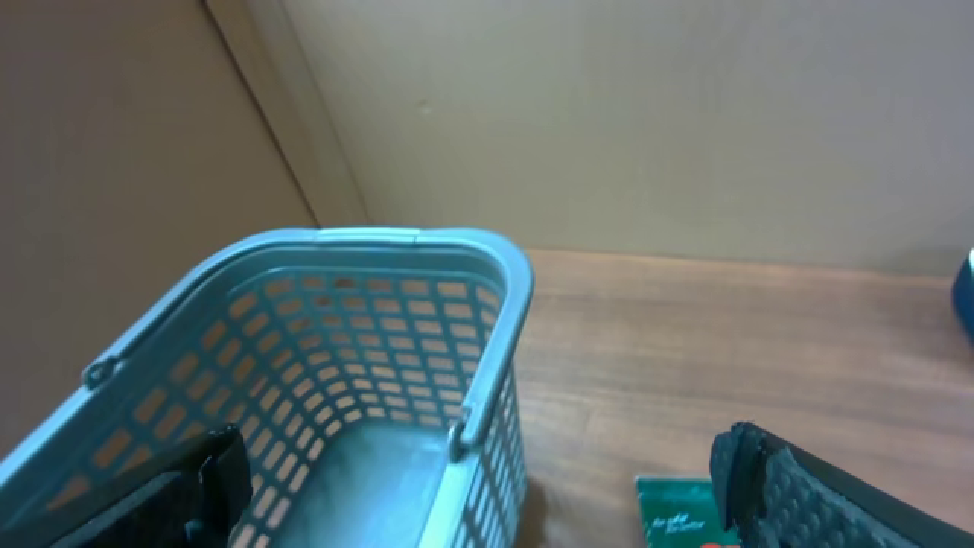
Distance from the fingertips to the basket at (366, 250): 32 cm.
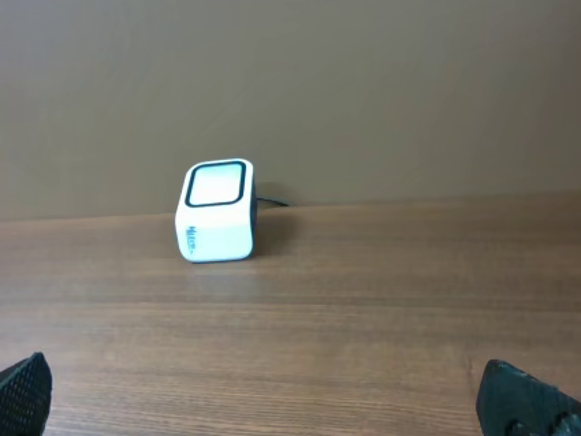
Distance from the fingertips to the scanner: 42 cm.
